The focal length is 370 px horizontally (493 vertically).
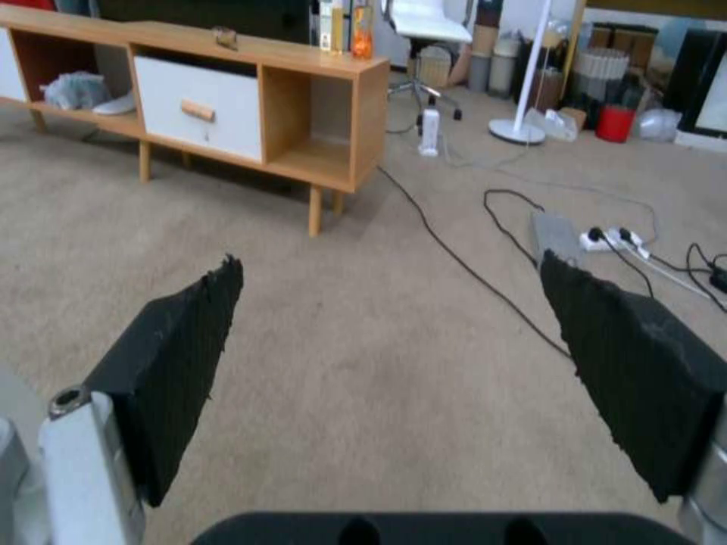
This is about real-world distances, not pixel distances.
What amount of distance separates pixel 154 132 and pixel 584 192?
69.27 inches

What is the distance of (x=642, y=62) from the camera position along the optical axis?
9.691 feet

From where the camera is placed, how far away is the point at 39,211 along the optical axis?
1141mm

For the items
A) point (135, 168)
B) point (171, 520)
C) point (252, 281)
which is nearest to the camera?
point (171, 520)

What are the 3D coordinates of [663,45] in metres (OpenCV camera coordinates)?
(2.413, -1.369, 2.979)

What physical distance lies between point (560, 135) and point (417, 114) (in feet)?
2.914

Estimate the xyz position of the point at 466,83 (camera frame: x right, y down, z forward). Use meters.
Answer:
(0.925, -1.282, 3.350)

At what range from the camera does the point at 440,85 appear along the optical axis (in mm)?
3116

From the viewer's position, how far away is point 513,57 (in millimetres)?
3050

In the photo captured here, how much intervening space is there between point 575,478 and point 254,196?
3.762 feet

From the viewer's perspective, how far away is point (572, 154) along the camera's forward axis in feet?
6.846

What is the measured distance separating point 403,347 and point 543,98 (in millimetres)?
2376

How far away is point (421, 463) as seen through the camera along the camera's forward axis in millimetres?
646

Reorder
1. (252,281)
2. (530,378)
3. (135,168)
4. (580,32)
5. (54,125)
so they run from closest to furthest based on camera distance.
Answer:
(530,378), (252,281), (135,168), (54,125), (580,32)

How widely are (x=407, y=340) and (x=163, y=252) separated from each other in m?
0.711

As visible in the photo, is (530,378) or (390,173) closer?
(530,378)

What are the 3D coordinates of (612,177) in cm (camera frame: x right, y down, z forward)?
(125.6, -35.8, 186.2)

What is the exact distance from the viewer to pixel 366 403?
2.395 feet

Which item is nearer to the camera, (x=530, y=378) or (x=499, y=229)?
(x=530, y=378)

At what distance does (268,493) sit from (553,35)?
311.0 cm

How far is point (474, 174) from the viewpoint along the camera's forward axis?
1.722 meters

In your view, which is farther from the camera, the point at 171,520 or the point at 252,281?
the point at 252,281

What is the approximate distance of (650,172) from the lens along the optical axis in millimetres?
1978
